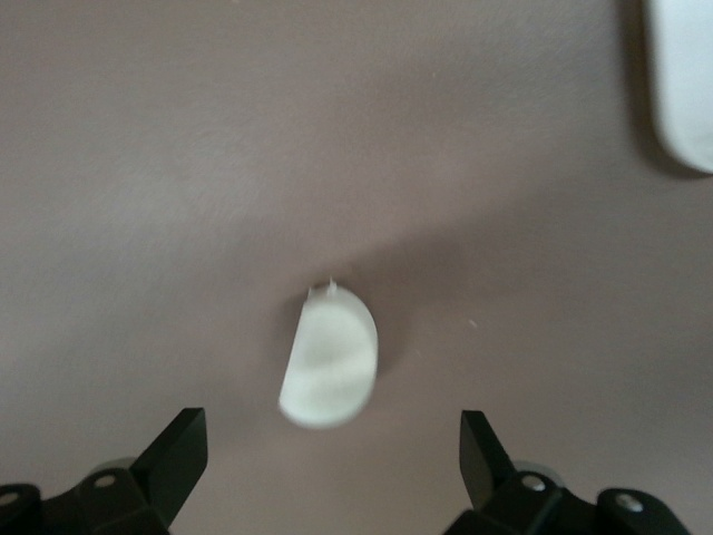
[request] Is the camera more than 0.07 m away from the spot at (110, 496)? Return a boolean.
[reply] True
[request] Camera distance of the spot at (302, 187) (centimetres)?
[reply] Approximately 20.7 cm
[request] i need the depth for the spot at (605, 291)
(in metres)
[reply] Approximately 0.217 m
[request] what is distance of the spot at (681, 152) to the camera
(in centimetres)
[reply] Approximately 19.5 cm
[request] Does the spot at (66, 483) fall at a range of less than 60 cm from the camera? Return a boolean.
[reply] True
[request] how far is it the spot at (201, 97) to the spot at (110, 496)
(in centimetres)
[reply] Approximately 16.4 cm
